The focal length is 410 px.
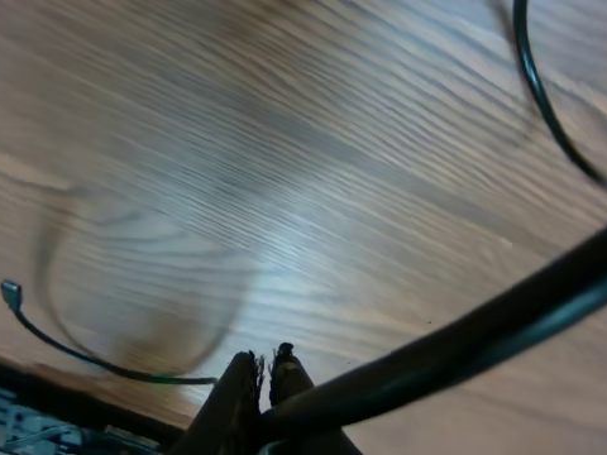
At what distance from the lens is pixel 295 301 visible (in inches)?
10.80

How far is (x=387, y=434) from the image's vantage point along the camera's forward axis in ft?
1.13

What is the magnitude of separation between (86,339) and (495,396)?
1.022ft

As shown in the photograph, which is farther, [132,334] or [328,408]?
[132,334]

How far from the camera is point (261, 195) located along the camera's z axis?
23.5cm

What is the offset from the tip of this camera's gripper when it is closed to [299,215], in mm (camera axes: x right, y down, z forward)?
(5, -41, 146)

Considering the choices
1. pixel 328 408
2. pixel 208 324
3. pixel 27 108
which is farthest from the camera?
pixel 208 324

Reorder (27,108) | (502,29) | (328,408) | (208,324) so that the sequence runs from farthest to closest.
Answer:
(208,324)
(27,108)
(502,29)
(328,408)

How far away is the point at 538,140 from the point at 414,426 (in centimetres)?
24.0

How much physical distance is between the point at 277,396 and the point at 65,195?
0.22 m

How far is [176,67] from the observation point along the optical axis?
0.656ft

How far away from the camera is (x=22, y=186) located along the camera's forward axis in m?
0.24

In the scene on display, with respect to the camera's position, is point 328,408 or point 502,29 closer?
point 328,408

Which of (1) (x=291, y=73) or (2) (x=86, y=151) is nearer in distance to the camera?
(1) (x=291, y=73)

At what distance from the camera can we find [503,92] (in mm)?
201

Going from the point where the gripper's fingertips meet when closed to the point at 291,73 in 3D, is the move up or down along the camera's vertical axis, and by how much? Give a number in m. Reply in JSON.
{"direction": "up", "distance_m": 0.109}

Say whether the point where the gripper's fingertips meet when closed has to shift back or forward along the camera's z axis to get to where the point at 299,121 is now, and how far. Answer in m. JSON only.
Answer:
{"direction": "forward", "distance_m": 0.117}

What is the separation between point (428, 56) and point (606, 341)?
222 millimetres

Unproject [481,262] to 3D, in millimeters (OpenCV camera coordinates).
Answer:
(104, 21, 251)

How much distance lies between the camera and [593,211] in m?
0.23

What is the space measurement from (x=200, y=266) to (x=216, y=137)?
0.292ft

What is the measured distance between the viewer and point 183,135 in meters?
0.22

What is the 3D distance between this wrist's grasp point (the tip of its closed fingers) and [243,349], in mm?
217

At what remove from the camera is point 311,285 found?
10.49 inches

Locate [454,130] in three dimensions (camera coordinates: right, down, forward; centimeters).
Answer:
(7.5, -4.8, 21.1)

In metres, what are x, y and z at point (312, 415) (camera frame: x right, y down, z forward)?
(0.001, 0.029, 0.064)

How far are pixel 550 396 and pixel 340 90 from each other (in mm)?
268
